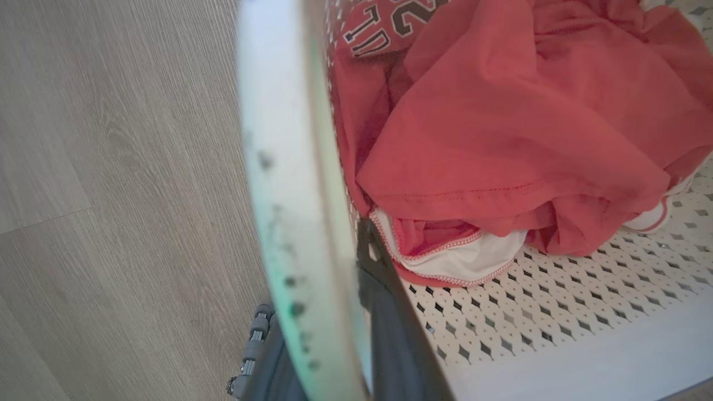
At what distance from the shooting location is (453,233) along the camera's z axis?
169 millimetres

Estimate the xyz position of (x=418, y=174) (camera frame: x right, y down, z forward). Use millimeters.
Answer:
(30, -13, 135)

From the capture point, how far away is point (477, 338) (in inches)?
5.87

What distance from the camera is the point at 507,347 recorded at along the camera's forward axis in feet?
0.480

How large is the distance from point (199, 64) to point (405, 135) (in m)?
0.340

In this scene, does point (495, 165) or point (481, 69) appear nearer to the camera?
point (481, 69)

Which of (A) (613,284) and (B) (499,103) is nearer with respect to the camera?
(B) (499,103)

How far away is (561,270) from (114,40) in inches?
20.46

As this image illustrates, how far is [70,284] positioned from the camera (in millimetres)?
376

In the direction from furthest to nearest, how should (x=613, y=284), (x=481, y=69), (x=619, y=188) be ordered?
(x=613, y=284) > (x=619, y=188) > (x=481, y=69)

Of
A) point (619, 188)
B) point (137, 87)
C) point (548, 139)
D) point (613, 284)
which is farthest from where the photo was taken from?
point (137, 87)

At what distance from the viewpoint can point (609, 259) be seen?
180mm

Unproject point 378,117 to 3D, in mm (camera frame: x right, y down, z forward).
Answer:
(12, -46, 148)

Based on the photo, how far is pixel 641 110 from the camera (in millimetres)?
138

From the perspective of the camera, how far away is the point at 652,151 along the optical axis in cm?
14.5

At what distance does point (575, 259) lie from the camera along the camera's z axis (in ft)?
0.605

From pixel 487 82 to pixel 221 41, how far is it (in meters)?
0.359

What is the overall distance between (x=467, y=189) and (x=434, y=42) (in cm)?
7.2

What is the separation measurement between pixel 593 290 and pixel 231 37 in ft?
1.441

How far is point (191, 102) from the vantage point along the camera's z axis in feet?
1.129

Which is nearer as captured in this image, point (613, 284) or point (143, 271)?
point (613, 284)

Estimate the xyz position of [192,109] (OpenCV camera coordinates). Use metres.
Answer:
(-0.214, -0.120, 0.346)

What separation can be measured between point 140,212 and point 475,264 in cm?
42.1
